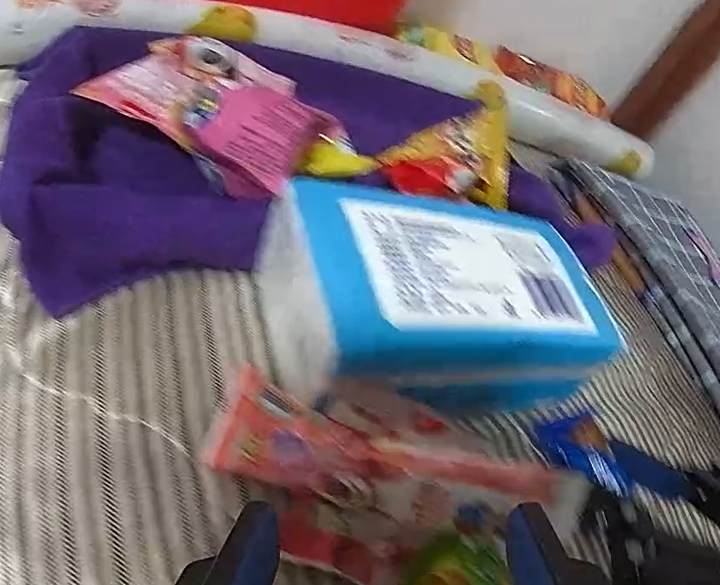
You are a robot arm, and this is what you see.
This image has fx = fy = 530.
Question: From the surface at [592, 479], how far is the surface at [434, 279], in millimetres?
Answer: 116 mm or so.

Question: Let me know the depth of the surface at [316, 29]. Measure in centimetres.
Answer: The camera is 37.9 cm from the surface at [316, 29].

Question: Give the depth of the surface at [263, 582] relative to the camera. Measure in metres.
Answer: I'd say 0.094 m.

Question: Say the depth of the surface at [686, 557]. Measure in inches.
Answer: That's 6.0 in.

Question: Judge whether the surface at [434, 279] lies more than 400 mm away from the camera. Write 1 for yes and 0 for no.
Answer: 0

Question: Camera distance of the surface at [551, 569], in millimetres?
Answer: About 80 mm from the camera.

